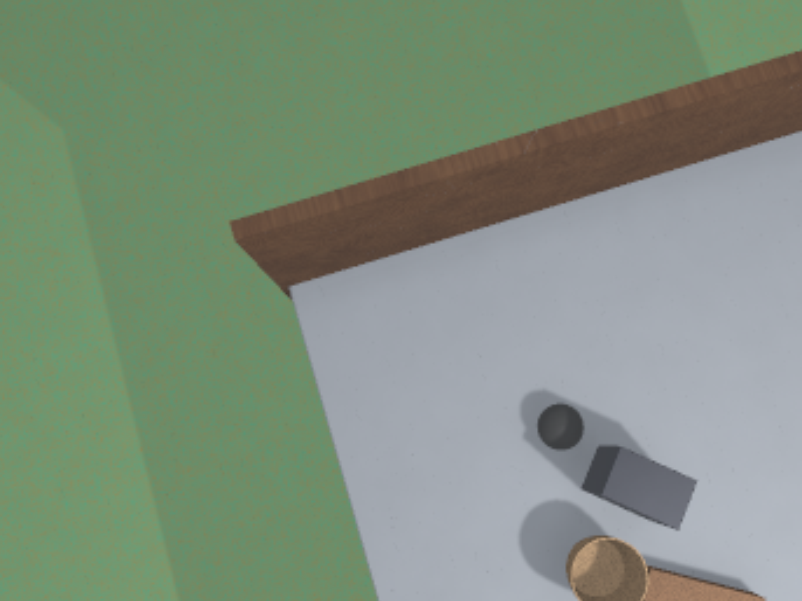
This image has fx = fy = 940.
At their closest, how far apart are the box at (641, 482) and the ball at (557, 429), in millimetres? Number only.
27

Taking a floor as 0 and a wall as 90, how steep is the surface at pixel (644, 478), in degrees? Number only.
0

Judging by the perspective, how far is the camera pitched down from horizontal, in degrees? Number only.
81

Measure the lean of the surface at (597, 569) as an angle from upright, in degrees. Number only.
90

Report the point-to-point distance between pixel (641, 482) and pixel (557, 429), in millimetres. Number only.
129

